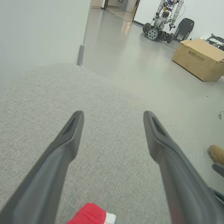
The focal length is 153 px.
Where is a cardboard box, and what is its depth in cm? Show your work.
Position in the image: (202, 59)
Endpoints: (192, 74), (210, 44)
Apparent span = sqrt((210 - 192)^2 + (74 - 44)^2) = 35 px
Real span ≈ 43.4 cm
Depth = focal length * real span / apparent span = 153 * 43.4 / 35 = 189.7 cm
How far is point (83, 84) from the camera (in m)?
0.41
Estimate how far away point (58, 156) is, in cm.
7.2
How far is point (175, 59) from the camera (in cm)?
218.7
